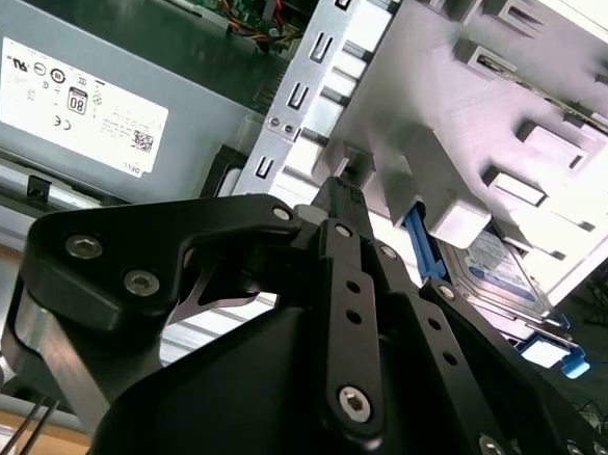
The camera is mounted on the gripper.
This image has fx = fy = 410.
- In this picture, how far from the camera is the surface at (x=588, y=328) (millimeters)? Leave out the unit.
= 1522
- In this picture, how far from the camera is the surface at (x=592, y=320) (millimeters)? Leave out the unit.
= 1479
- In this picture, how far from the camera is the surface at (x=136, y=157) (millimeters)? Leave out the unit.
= 212
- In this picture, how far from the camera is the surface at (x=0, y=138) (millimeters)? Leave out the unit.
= 210
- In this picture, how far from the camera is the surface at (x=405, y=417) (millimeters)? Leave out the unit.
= 75
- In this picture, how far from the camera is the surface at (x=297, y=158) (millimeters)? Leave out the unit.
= 379
